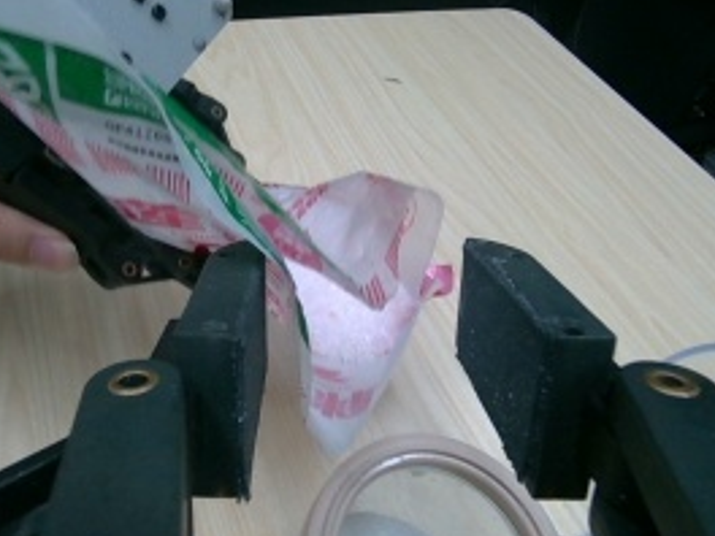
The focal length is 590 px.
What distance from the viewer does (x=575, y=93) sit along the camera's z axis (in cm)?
55.1

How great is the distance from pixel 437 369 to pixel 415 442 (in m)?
0.134

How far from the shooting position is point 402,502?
0.277 metres

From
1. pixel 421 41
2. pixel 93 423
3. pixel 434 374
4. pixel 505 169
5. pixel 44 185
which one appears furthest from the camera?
pixel 421 41

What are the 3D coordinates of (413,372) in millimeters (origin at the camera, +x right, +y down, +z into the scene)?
(29, 56, 321)

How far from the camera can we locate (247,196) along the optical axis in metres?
0.132

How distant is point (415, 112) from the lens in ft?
1.571

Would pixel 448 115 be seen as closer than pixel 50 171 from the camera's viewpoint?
No

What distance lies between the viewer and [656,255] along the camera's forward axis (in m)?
0.427

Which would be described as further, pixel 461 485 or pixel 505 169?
pixel 505 169

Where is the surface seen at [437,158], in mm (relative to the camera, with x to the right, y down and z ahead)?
(59, -82, 445)

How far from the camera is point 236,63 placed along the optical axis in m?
0.472

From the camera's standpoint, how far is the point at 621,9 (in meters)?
1.404

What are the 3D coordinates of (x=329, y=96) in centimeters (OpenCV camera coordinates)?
(-2.3, -13.8, 46.8)

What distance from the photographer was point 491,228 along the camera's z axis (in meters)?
0.408

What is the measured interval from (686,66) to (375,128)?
1.236 metres

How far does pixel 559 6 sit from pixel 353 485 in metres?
1.568

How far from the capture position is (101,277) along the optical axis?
0.213m

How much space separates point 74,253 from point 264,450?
129 millimetres

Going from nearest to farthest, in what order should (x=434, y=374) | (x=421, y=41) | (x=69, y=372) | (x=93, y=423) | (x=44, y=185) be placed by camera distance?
1. (x=93, y=423)
2. (x=44, y=185)
3. (x=69, y=372)
4. (x=434, y=374)
5. (x=421, y=41)

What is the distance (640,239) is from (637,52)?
1199 millimetres

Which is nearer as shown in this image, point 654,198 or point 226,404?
point 226,404

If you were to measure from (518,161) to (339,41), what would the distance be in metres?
0.195
